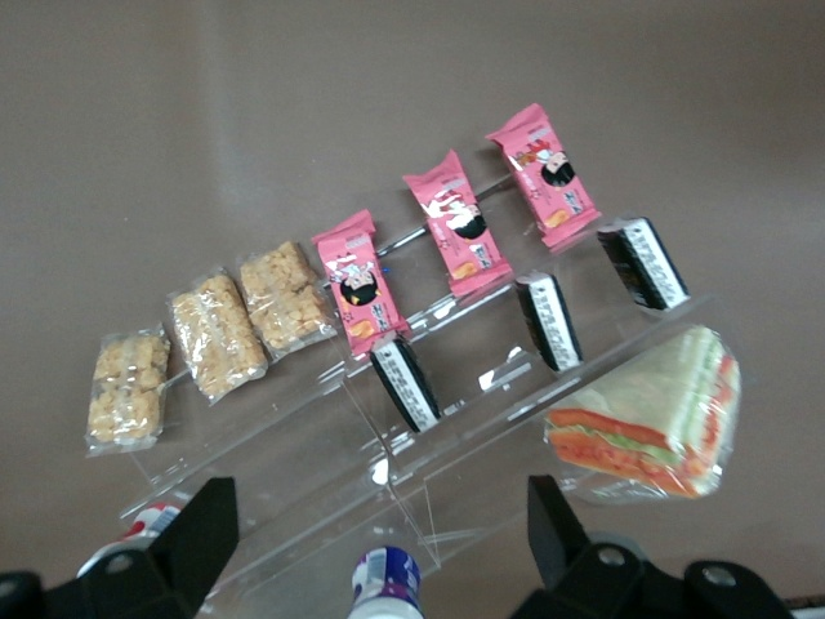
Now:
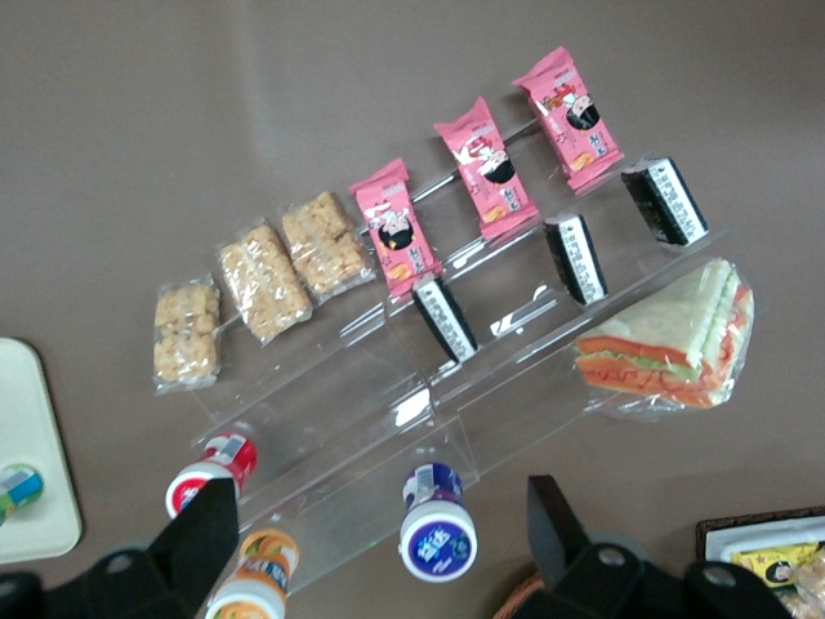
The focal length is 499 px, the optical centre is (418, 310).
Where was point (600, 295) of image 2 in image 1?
[574, 362]
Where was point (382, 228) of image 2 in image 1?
[344, 282]
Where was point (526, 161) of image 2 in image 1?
[500, 217]
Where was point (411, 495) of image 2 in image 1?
[359, 587]
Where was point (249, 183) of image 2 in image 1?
[209, 230]
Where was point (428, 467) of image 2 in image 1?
[382, 552]
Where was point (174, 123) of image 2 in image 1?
[133, 165]
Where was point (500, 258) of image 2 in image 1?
[469, 318]
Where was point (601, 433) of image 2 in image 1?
[579, 509]
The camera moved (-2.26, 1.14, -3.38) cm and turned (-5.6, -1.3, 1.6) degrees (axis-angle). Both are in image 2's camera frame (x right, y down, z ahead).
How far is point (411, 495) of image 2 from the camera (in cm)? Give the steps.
In image 1: (359, 587)
Lens distortion: small
Corrected for the turn = (359, 587) rotated by (5.6, 1.3, -1.6) degrees = (380, 527)
Shift in y = 527 - 495 = 32 px
Pixels from centre = 527 - 310 = 217 px
Depth = (focal length · move down - pixels from centre · move ahead) / shift = (499 · 1.14 - 217 · (-3.38)) / 32 = (568.86 - (-733.46)) / 32 = 1302.32 / 32 = 40.7 cm
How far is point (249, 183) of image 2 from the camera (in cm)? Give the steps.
In image 1: (209, 230)
Lens distortion: small
Corrected for the turn = (209, 230) rotated by (5.6, 1.3, -1.6) degrees = (215, 186)
Shift in x = 215 - 249 = -34 px
Pixels from centre = 215 - 418 = -203 px
Depth = (focal length · move right - pixels from centre · move ahead) / shift = (499 · (-2.26) - (-203) · (-3.38)) / (-34) = (-1127.74 - 686.14) / (-34) = -1813.88 / (-34) = 53.3 cm
